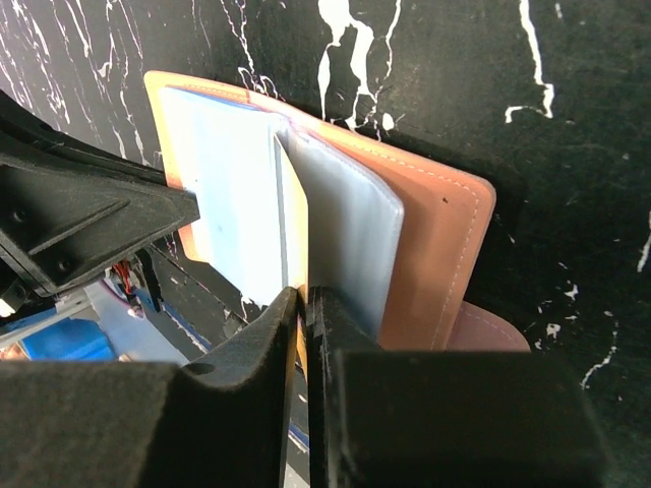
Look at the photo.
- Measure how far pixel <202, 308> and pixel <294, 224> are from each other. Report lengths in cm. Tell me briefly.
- 18.0 cm
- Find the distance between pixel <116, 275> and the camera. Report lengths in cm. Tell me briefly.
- Somewhere near 41.2 cm.
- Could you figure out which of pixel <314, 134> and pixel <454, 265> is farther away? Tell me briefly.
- It's pixel <314, 134>.
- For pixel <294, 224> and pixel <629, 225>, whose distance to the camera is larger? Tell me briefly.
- Probably pixel <294, 224>.
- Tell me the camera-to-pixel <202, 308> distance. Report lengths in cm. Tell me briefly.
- 29.9 cm or so.
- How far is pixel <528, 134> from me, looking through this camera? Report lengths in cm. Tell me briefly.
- Approximately 9.1 cm.
